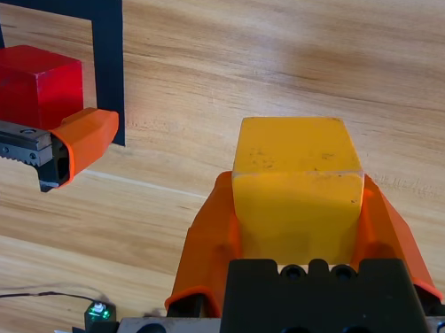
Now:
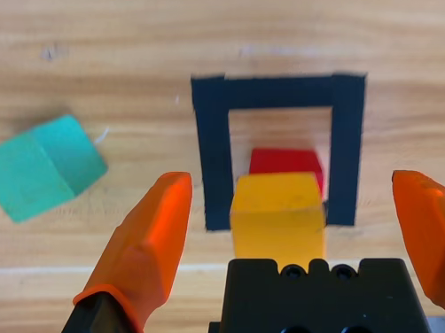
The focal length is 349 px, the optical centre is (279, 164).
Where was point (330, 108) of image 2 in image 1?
[89, 21]
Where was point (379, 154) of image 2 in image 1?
[141, 79]
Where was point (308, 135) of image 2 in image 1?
[72, 44]
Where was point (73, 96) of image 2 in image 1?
out of view
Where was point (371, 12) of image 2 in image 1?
out of view
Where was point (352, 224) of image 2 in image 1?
[123, 143]
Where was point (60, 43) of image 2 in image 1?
out of view
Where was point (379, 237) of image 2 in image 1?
[149, 163]
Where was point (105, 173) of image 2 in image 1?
out of view
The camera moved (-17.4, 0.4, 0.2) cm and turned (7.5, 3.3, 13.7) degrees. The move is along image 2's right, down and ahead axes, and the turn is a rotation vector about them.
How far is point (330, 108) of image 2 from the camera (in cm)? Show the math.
In image 1: (89, 21)
Lens distortion: small
Corrected for the turn = (89, 21) rotated by (-7.5, -3.3, -13.7) degrees = (46, 118)
Disparity in x = 46 - 330 = -284 px
Pixels from centre = 46 - 279 = -233 px
Depth = (focal length * move right - pixels from centre * move ahead) / disparity = (349 * (-17.4) - (-233) * 0.2) / (-284) = (-6072.6 - (-46.6)) / (-284) = -6026 / (-284) = 21.2 cm
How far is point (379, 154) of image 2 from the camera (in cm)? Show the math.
In image 1: (141, 79)
Lens distortion: small
Corrected for the turn = (141, 79) rotated by (-7.5, -3.3, -13.7) degrees = (109, 162)
Disparity in x = 109 - 379 = -270 px
Pixels from centre = 109 - 279 = -170 px
Depth = (focal length * move right - pixels from centre * move ahead) / disparity = (349 * (-17.4) - (-170) * 0.2) / (-270) = (-6072.6 - (-34)) / (-270) = -6038.6 / (-270) = 22.4 cm
